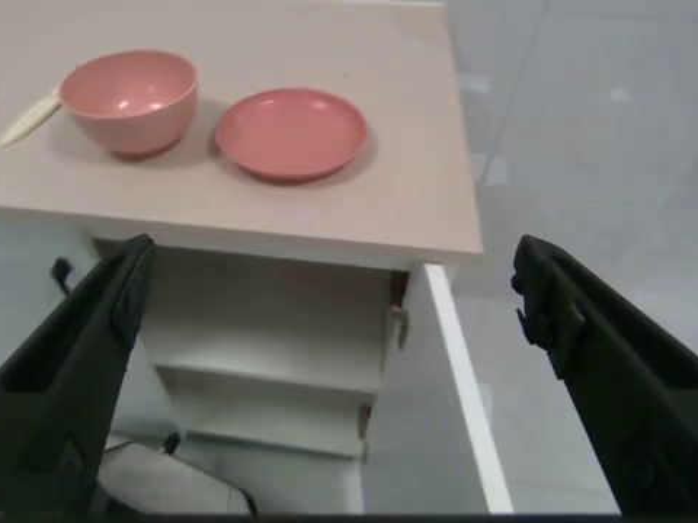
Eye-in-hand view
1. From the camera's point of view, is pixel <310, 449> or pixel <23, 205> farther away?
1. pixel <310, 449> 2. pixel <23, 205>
1. pixel <310, 449>
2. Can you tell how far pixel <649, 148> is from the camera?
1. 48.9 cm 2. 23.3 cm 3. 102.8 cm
3. 102.8 cm
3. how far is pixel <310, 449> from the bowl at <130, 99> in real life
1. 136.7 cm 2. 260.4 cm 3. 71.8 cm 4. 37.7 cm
3. 71.8 cm
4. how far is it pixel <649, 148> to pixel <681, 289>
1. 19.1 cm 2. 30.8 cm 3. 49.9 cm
3. 49.9 cm
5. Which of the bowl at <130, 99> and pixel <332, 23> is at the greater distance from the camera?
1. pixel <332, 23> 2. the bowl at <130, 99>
1. pixel <332, 23>
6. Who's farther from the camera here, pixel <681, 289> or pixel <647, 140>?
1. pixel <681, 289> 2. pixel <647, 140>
1. pixel <681, 289>
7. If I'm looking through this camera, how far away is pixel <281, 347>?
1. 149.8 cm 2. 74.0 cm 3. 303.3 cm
2. 74.0 cm
